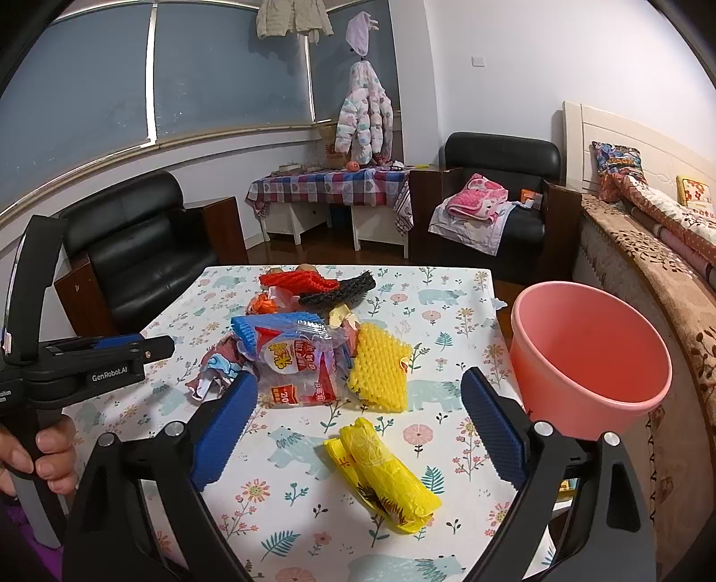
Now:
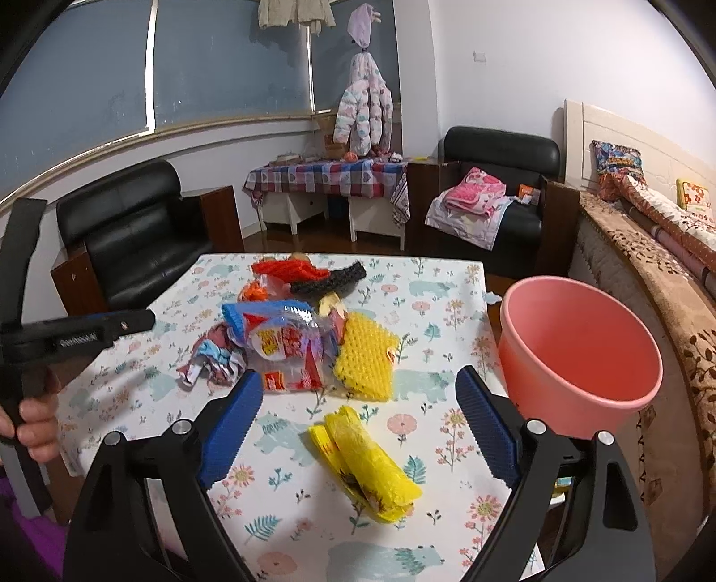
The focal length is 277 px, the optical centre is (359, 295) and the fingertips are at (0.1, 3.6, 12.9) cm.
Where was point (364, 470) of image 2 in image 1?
[383, 482]
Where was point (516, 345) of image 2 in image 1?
[528, 351]
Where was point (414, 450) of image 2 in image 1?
[431, 460]
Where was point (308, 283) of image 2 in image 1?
[318, 294]
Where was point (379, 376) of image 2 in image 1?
[394, 386]
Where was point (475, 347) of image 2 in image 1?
[487, 354]
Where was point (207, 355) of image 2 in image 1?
[217, 369]
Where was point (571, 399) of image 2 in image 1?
[583, 402]
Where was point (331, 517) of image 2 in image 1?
[350, 530]
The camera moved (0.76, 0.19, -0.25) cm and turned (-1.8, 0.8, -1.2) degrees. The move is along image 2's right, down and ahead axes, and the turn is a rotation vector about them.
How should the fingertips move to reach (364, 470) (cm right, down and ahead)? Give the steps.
In image 1: (383, 482)
Lens distortion: too large to triangulate
Depth ~ 14.9 cm
Right of the camera ~ 0.3 cm
Down from the camera ~ 11.0 cm
From the fingertips = (right, down, depth) - fingertips = (0.3, 11.0, 14.9) - (0.1, 3.6, 12.9) = (0.2, 7.4, 2.0) cm
Would the fingertips close on that exact spot? no
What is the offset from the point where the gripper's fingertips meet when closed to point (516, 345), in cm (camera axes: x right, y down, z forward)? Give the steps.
In image 1: (528, 351)
Lens distortion: too large to triangulate
Depth ~ 21.5 cm
Right of the camera ~ 14.0 cm
Down from the camera ~ 4.5 cm
From the fingertips = (right, down, depth) - fingertips = (14.0, 4.5, 21.5) - (0.1, 3.6, 12.9) = (13.9, 0.9, 8.6) cm
Would the fingertips close on that exact spot? no
